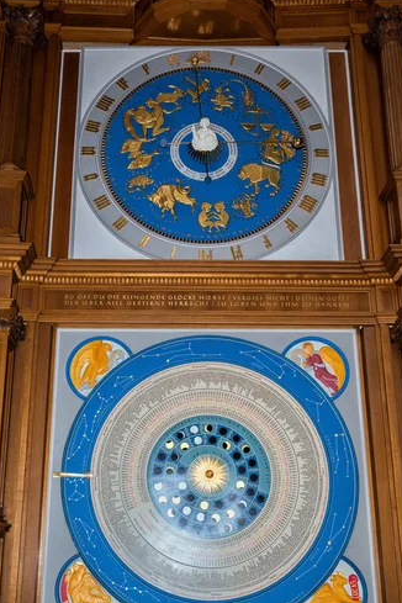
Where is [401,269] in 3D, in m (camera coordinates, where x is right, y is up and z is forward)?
(1.53, 0.24, 6.27)

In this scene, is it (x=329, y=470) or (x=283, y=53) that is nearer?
(x=329, y=470)

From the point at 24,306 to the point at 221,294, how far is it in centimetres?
155

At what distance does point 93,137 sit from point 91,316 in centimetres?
169

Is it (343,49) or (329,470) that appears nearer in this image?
(329,470)

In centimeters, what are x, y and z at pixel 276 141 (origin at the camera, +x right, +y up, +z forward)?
(66, 139, 715)

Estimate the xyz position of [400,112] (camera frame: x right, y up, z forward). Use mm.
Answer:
(1649, 1562, 6838)

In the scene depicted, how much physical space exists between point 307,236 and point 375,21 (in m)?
2.05

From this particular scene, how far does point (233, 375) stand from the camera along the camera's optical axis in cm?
629

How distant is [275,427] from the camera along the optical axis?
6138 millimetres

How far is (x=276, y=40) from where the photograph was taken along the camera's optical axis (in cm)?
750

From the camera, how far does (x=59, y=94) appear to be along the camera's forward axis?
7.31 meters

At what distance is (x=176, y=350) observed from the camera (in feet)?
20.9

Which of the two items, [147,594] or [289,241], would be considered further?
[289,241]

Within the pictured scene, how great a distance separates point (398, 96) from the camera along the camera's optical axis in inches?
271

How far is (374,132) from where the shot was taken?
710 centimetres

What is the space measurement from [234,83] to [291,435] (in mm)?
3242

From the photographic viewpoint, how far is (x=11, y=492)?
233 inches

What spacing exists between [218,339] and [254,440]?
2.78 feet

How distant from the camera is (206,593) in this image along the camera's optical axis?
570 centimetres

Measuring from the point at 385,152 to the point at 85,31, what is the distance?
2.90 meters
